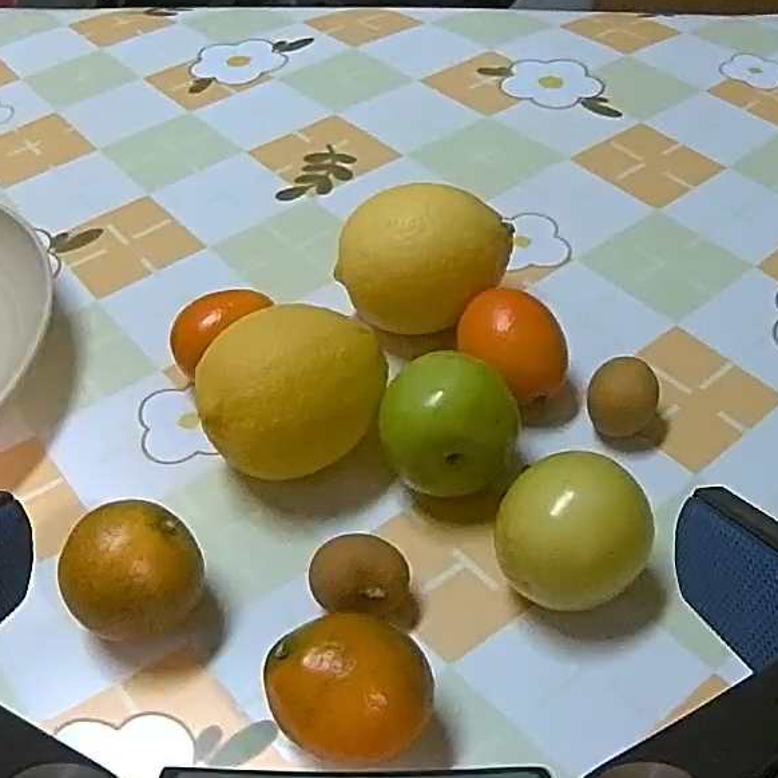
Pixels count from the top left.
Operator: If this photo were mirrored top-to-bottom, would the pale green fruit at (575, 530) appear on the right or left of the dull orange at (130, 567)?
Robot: right
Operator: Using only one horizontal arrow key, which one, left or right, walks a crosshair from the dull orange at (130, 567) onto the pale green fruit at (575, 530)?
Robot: right
